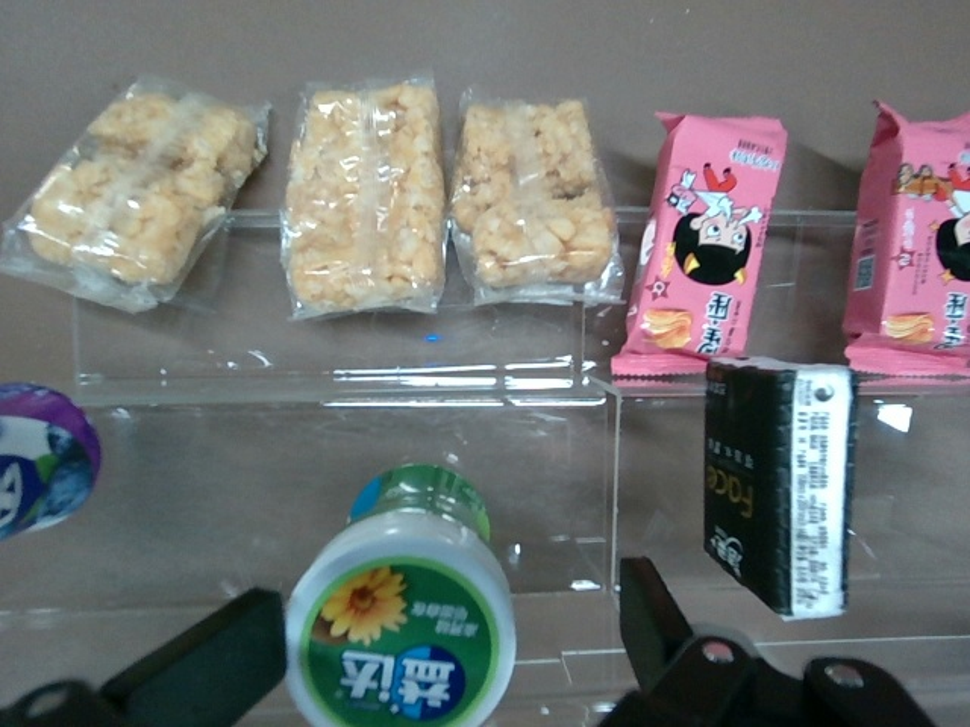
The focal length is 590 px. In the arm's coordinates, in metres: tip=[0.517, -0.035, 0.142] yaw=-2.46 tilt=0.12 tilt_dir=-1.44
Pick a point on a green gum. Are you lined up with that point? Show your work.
Green gum: pixel (400, 624)
Spot straight below the gripper: (454, 564)
Gap right in the image ≈ -0.013 m
Gap up in the image ≈ -0.006 m
Image right, in the arm's axes = (cos(yaw), sin(yaw)) = (cos(-2.46), sin(-2.46)) = (-0.777, -0.630)
Image up, in the arm's axes = (-sin(yaw), cos(yaw)) = (0.630, -0.777)
Move = gap right × image right + gap up × image up = -0.013 × (-0.777, -0.630) + (-0.006) × (0.630, -0.777) = (0.006, 0.013) m
Goal = tip + move = (0.517, -0.035) + (0.006, 0.013) = (0.523, -0.022) m
Length of the move = √(0.006² + 0.013²) = 0.014 m
Lined up (within 0.02 m)? 0.014 < 0.02, so yes
